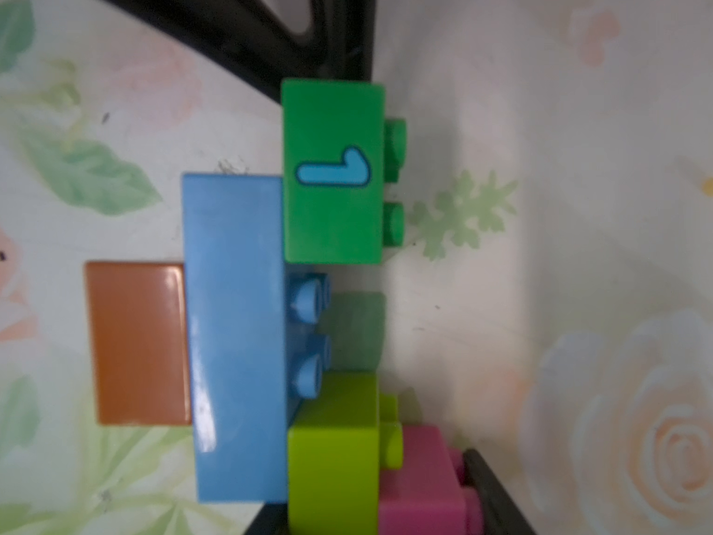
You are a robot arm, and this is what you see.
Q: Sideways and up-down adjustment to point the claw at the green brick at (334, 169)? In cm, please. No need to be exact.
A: left: 1 cm, up: 8 cm
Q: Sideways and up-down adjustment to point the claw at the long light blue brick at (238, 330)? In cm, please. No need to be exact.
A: left: 3 cm, up: 5 cm
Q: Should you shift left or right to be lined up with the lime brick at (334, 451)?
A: left
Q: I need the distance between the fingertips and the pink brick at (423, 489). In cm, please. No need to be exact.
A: 2 cm
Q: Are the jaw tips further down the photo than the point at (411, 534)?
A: no
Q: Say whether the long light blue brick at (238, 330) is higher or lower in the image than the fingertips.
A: higher
